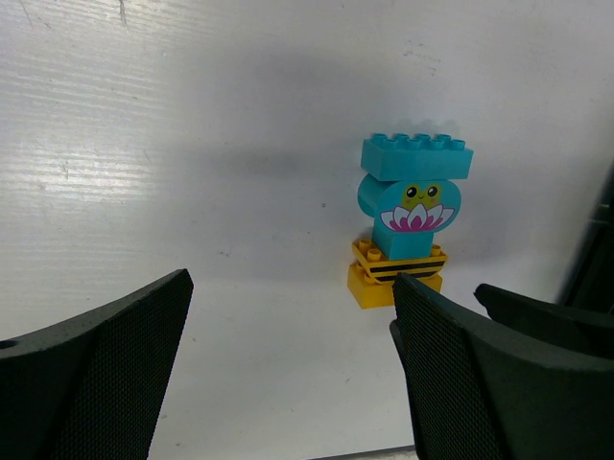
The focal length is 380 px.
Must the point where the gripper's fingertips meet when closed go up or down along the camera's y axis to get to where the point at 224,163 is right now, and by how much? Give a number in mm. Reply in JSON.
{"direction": "up", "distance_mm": 60}

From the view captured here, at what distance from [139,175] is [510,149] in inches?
10.19

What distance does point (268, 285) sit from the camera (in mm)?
277

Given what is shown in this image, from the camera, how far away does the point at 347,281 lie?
11.49 inches

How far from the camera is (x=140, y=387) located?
0.106m

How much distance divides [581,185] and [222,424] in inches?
14.60

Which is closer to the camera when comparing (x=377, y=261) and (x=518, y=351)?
(x=518, y=351)

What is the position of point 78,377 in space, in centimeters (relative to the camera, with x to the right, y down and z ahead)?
(-4.7, 3.0, 7.7)

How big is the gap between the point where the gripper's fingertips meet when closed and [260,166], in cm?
10.8

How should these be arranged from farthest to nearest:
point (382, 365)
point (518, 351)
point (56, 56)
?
point (382, 365)
point (56, 56)
point (518, 351)

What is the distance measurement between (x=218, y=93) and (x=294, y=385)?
0.248 m

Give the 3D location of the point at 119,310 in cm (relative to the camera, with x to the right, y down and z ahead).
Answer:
(-4.9, 2.1, 9.9)

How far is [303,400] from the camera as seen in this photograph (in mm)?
342

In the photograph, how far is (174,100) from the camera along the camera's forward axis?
208mm

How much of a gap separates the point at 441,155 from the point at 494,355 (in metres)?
0.176

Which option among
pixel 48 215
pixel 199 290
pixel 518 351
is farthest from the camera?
pixel 199 290

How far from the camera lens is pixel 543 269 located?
1.128ft

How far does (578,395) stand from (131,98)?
0.223 m

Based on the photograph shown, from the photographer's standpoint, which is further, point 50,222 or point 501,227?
point 501,227

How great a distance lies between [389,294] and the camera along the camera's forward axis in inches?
10.56

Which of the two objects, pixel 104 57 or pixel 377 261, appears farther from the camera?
pixel 377 261

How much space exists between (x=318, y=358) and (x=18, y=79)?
27.8 cm

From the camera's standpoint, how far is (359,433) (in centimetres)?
38.4

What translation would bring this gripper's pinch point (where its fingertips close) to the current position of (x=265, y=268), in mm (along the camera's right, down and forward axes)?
(-23, 8, 121)

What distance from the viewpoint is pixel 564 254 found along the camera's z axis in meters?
0.343

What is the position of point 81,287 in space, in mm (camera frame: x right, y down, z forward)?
(-147, 36, 243)

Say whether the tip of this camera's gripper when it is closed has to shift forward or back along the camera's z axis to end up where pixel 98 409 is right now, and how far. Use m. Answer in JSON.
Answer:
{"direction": "back", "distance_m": 0.065}
